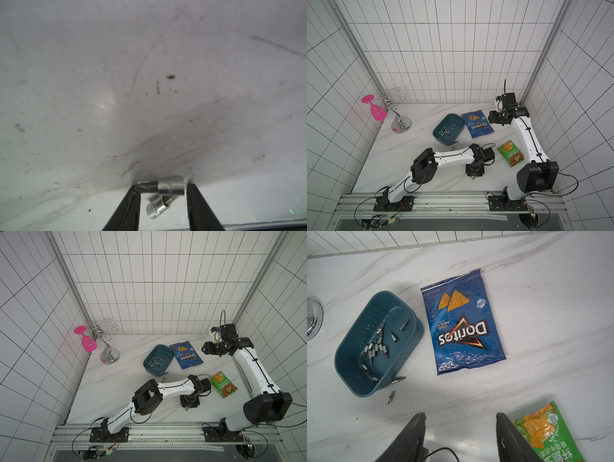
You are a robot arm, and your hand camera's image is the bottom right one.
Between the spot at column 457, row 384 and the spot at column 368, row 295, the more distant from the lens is the spot at column 368, row 295.
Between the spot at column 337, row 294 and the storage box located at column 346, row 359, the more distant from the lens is the spot at column 337, row 294.
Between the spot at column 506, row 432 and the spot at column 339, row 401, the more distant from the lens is the spot at column 339, row 401.
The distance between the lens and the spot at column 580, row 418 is 27.1 centimetres.
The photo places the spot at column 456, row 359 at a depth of 32.3 centimetres.
